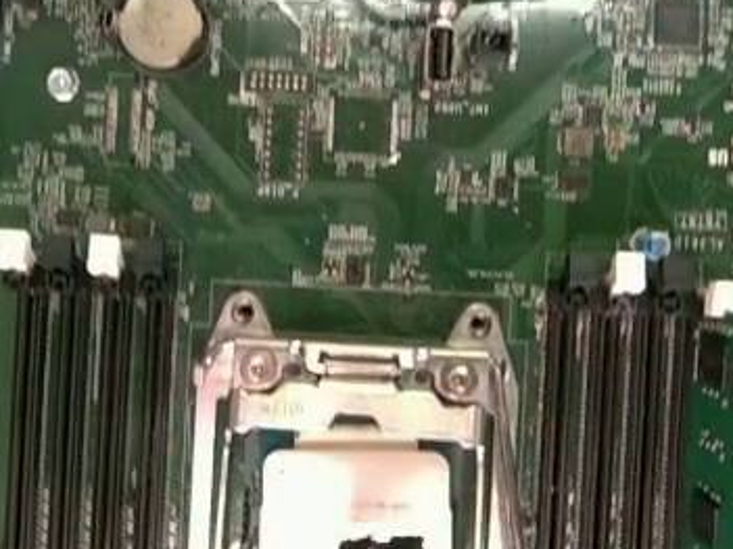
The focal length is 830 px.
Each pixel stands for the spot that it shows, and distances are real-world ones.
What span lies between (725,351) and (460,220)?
0.064m

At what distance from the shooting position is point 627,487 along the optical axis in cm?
19.8

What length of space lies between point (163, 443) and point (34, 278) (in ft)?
0.160

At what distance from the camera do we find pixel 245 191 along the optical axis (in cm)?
19.6

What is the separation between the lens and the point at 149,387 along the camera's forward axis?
193mm

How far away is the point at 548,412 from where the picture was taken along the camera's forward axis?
198 mm

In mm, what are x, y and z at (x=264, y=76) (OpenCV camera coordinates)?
(-24, -47, 195)

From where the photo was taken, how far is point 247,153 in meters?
0.195

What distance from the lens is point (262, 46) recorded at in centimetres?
19.5

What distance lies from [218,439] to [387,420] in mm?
40

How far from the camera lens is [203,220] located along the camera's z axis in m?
0.195

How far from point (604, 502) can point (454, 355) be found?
0.049 meters

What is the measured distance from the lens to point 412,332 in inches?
7.81

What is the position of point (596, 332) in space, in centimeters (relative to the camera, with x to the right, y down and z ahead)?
(5.3, 1.3, 19.6)

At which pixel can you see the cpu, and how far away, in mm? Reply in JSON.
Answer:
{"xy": [339, 495], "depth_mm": 190}
